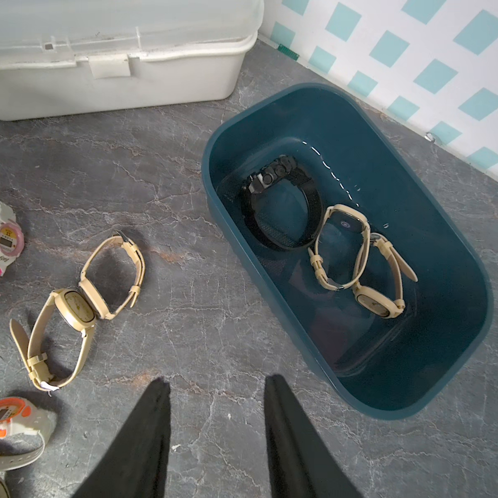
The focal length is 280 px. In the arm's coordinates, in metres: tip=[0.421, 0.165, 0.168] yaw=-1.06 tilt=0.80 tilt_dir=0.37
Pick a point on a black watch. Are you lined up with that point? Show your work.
Black watch: pixel (283, 168)
Going straight down, the gripper lands at: (190, 365)
Error right in the picture ≈ 0.074 m
Error up in the picture ≈ 0.155 m
Picture right, in the arm's axes = (cos(yaw), sin(yaw)) = (cos(-1.06), sin(-1.06)) = (0.489, -0.872)
Picture up, in the arm's axes = (-sin(yaw), cos(yaw)) = (0.872, 0.489)
Move = error right × picture right + error up × picture up = 0.074 × (0.489, -0.872) + 0.155 × (0.872, 0.489) = (0.171, 0.011) m
New position = tip + move = (0.421, 0.165) + (0.171, 0.011) = (0.592, 0.176) m
Distance to move = √(0.171² + 0.011²) = 0.171 m
Lined up (within 0.02 m)? 0.171 ≥ 0.02, so no
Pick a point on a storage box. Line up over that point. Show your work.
Storage box: pixel (40, 59)
Going straight down, the gripper lands at: (190, 365)
Error right in the picture ≈ -0.128 m
Error up in the picture ≈ 0.209 m
Picture right, in the arm's axes = (cos(yaw), sin(yaw)) = (cos(-1.06), sin(-1.06)) = (0.489, -0.872)
Picture up, in the arm's axes = (-sin(yaw), cos(yaw)) = (0.872, 0.489)
Move = error right × picture right + error up × picture up = -0.128 × (0.489, -0.872) + 0.209 × (0.872, 0.489) = (0.120, 0.214) m
New position = tip + move = (0.421, 0.165) + (0.120, 0.214) = (0.541, 0.379) m
Distance to move = √(0.120² + 0.214²) = 0.245 m
Lined up before moving (within 0.02 m)? 0.245 ≥ 0.02, so no
